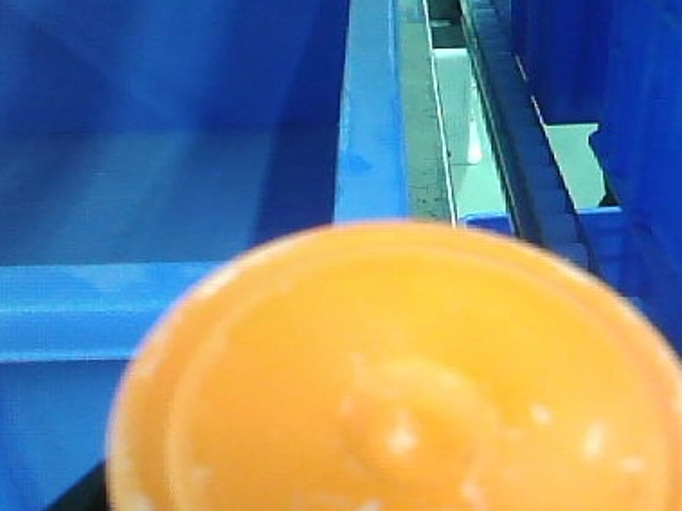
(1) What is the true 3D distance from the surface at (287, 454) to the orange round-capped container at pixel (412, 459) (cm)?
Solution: roughly 1.0 centimeters
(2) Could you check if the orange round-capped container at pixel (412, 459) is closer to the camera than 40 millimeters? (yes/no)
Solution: no
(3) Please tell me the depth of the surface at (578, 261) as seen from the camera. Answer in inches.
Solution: roughly 19.4 inches
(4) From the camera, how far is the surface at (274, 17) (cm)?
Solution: roughly 60.2 centimeters
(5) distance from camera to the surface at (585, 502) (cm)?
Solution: roughly 7.1 centimeters
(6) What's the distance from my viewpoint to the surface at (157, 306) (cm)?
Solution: roughly 19.3 centimeters
